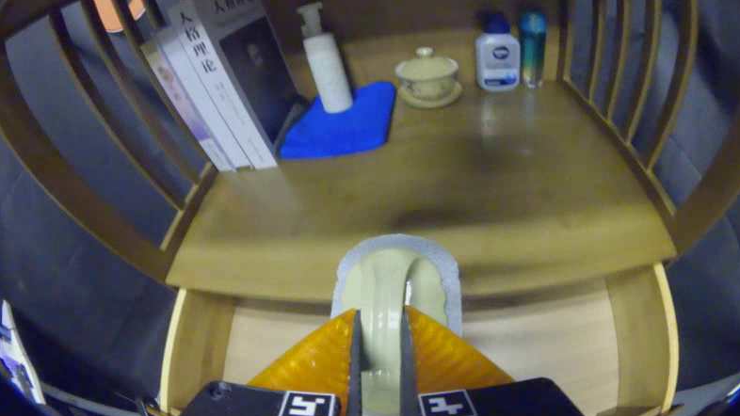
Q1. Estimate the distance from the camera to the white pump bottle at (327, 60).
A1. 35.1 cm

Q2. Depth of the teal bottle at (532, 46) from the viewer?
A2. 32.3 cm

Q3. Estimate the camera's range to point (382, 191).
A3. 30.9 cm

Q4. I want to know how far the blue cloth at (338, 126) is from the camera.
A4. 37.6 cm

